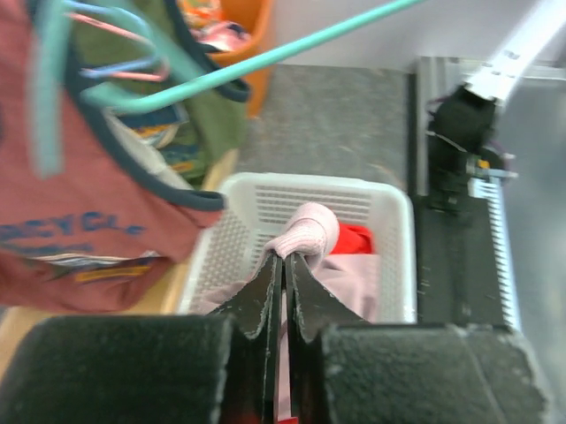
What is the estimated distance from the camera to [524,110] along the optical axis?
66.6 centimetres

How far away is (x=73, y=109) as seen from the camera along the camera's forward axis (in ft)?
0.781

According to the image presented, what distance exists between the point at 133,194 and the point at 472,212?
1.637 feet

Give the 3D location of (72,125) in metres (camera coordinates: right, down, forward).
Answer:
(-0.157, -0.064, 0.249)

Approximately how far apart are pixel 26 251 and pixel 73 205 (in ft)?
0.349

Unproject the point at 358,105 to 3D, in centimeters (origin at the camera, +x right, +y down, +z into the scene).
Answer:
(14.5, -22.2, 71.0)

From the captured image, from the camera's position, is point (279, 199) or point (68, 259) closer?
point (68, 259)

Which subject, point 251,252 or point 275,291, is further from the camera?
point 251,252

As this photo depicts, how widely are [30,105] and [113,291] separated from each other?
319 mm

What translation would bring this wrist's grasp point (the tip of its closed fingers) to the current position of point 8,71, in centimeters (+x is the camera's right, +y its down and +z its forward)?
(-17.0, -10.6, 6.1)

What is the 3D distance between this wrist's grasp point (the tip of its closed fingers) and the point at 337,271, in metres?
0.311

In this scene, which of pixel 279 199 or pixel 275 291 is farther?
pixel 279 199

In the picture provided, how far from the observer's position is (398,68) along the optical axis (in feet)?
2.518

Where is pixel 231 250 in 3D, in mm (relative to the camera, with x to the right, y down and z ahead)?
(-83, 54, 505)

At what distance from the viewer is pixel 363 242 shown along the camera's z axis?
493 millimetres

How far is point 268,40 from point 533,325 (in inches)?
25.36

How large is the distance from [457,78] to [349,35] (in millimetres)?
247

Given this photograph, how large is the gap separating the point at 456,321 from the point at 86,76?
0.499 m

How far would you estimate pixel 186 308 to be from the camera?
1.334 ft

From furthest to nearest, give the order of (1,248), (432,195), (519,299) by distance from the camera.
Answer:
(432,195) → (519,299) → (1,248)

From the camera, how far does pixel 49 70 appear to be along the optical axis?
210 millimetres

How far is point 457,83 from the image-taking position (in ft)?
2.350

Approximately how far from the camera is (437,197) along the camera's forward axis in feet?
1.863

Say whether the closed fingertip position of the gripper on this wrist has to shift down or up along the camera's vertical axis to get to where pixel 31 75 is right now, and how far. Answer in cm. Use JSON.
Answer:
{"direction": "up", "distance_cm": 10.5}

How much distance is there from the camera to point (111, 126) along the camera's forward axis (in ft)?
0.876

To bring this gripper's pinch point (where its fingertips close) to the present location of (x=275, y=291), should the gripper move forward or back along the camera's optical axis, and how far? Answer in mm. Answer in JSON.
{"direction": "back", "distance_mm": 52}

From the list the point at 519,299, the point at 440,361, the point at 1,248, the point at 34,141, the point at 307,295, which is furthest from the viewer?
the point at 519,299
